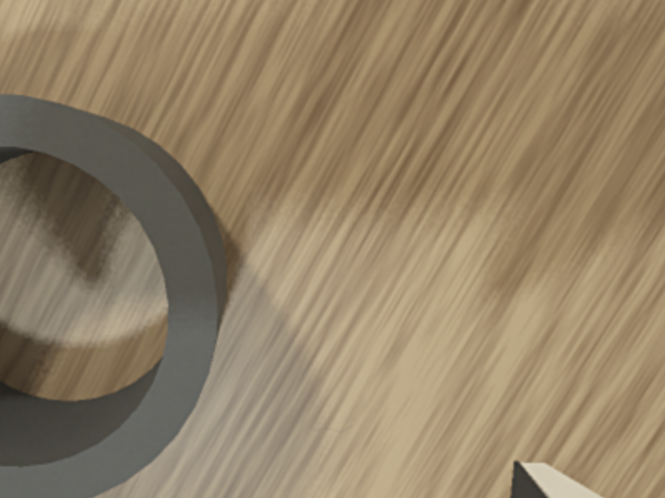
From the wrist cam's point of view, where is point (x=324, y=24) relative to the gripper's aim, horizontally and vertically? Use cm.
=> right 2.0 centimetres, then up 9.6 centimetres
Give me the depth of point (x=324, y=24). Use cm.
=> 19.6 centimetres
